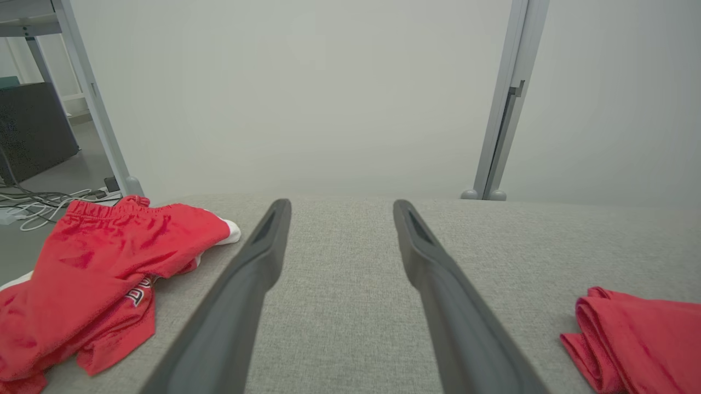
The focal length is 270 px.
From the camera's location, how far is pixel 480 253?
275 mm

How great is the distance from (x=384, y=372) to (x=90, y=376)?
20.3 centimetres

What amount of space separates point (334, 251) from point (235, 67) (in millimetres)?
541

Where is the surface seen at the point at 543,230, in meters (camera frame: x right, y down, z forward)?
(0.230, 0.049, 0.314)

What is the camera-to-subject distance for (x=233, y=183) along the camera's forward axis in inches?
30.15

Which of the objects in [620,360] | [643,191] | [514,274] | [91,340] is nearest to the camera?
[620,360]

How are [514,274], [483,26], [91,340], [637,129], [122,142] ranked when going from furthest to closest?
[122,142]
[637,129]
[483,26]
[514,274]
[91,340]

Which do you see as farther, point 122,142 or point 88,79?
point 122,142

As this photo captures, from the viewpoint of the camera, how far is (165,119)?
27.43 inches

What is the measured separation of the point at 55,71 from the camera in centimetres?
218.7

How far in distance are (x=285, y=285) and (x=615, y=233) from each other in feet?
1.25

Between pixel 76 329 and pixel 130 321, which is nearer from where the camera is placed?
pixel 76 329

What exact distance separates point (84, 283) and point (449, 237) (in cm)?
33.3

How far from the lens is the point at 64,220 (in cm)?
25.7

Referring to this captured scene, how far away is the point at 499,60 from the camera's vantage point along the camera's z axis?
546 mm

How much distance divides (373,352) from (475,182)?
59.2cm

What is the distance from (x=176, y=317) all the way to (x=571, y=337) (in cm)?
30.2

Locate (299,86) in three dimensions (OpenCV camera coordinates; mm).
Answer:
(-115, -239, 618)

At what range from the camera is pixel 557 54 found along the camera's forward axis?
20.77 inches

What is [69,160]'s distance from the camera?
5.122 feet

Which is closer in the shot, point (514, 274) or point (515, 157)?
point (514, 274)

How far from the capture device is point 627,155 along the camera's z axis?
595 millimetres

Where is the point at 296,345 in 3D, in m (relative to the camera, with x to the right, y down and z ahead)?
(-0.039, 0.113, 0.192)
